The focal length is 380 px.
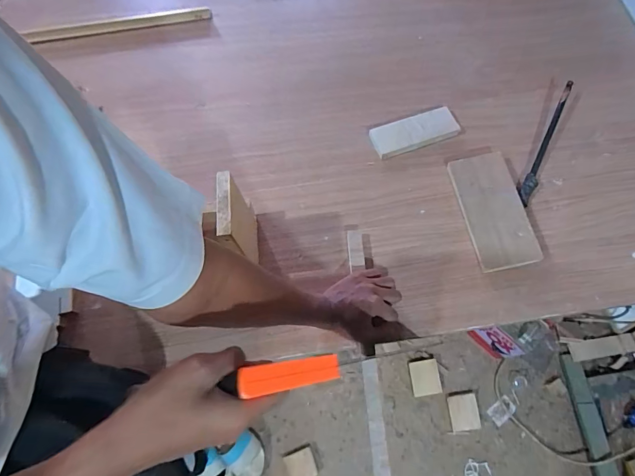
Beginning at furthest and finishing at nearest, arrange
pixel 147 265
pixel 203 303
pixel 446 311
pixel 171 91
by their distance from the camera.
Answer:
pixel 171 91 > pixel 446 311 > pixel 203 303 > pixel 147 265

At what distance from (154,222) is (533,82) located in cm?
79.1

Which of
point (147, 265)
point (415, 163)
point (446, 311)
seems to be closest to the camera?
point (147, 265)

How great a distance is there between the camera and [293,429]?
1207 mm

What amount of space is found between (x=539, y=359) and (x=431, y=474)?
50.8cm

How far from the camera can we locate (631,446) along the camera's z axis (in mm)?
1086

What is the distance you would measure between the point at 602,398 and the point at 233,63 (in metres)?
1.418

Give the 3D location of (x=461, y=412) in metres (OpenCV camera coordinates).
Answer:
(0.458, 0.553, 1.179)

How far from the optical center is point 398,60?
789mm

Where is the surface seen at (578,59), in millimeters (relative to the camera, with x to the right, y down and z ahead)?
(556, -381, 774)

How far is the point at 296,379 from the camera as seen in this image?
32.5 centimetres

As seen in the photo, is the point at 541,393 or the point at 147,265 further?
the point at 541,393

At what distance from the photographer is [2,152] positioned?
0.520 feet

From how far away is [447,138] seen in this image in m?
0.706

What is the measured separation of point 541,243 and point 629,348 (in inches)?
36.13

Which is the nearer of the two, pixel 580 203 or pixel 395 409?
pixel 580 203

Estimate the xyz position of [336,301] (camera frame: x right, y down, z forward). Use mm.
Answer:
(31, 95, 568)

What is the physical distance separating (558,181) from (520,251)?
17.5cm

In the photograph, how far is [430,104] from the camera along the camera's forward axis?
75.0 centimetres

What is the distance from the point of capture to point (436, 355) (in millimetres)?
1236

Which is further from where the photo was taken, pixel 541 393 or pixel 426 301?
pixel 541 393

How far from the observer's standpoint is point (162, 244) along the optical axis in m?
0.266

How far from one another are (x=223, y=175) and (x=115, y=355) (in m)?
0.322
